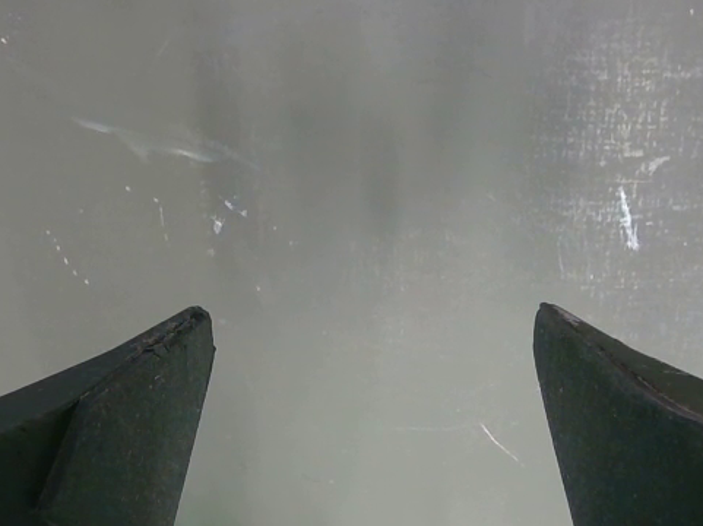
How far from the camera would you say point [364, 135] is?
222 millimeters
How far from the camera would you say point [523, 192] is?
225 millimeters
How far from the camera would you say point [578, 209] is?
225 millimeters
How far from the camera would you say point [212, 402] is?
272 millimeters
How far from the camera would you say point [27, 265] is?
253 millimeters
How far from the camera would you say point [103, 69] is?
220 millimeters
